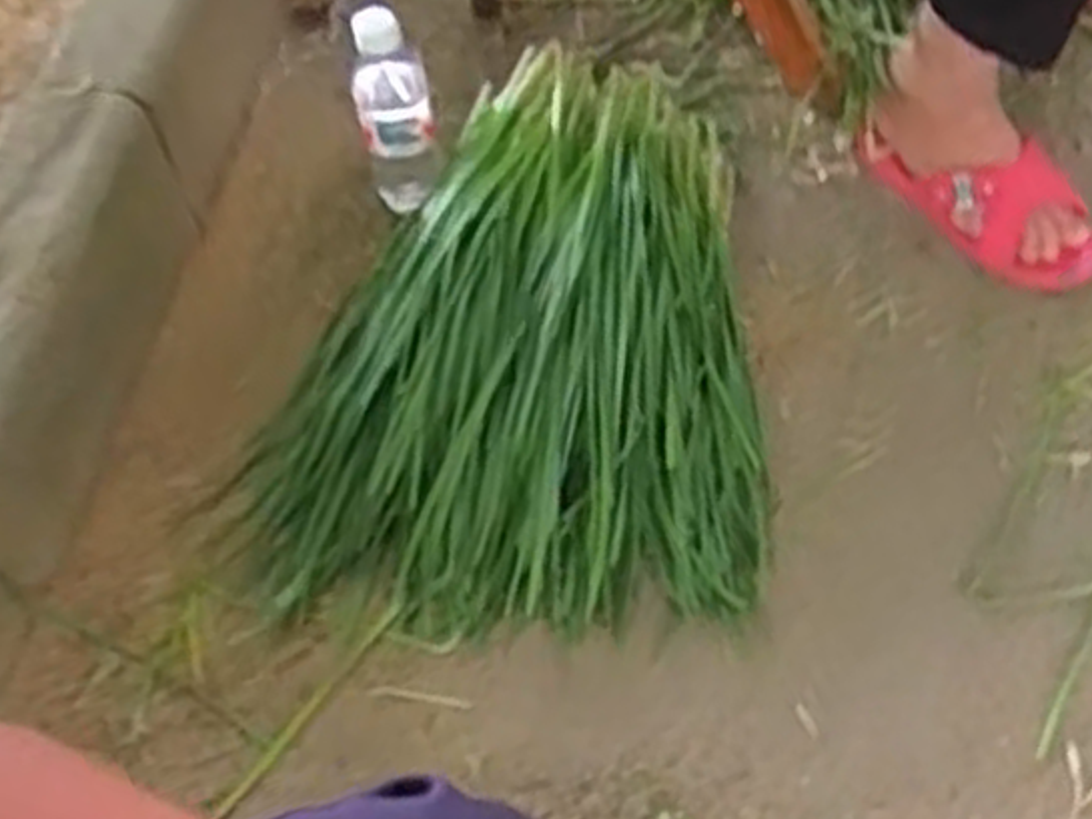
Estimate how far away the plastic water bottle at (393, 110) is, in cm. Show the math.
Opposite edges: (368, 3), (419, 209)
True span ≈ 16.5 cm
Span in pixels = √((419 - 368)² + (209 - 3)²) = 212 px
Focal length ≈ 1410 px
Distance from the camera = focal length · true span / span in pixels = 1410 · 16.5 / 212 = 109.7 cm
